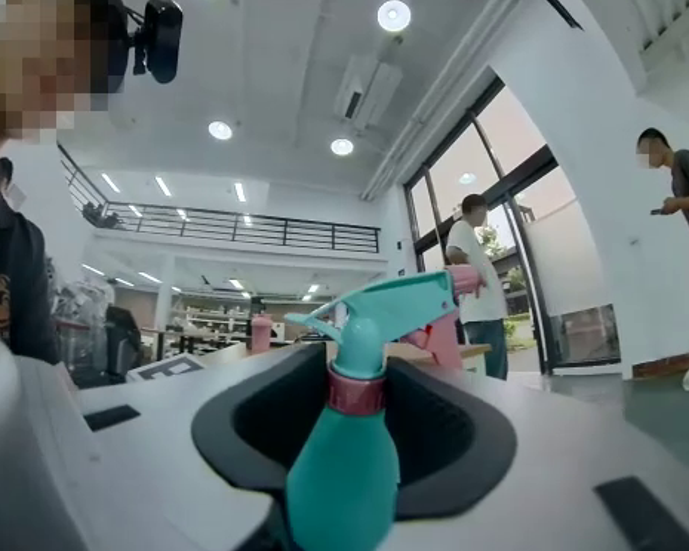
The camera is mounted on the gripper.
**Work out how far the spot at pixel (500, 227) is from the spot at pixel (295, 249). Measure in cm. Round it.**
Roughly 383 cm in a straight line.

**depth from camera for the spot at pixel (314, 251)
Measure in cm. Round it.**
Its depth is about 484 cm.

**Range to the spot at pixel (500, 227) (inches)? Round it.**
That's 106 in.

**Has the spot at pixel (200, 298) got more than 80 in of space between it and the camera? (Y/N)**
Y

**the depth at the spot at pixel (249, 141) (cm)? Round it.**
The depth is 436 cm.

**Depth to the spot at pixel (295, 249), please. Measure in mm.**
That's 4730 mm.

